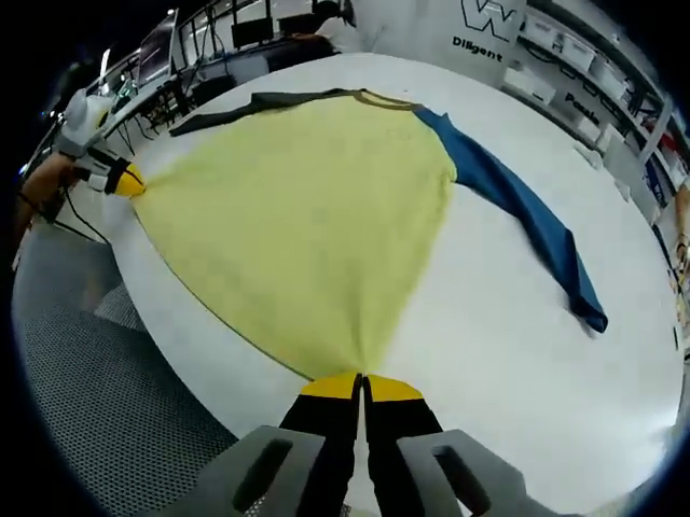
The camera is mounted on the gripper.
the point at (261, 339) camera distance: 14 centimetres.
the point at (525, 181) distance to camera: 25 centimetres.
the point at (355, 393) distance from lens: 9 centimetres.
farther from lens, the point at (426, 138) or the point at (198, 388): The point at (426, 138).
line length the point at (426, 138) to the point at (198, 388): 37 centimetres.
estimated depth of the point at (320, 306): 15 centimetres.
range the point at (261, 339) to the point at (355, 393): 9 centimetres.
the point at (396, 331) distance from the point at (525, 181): 30 centimetres.
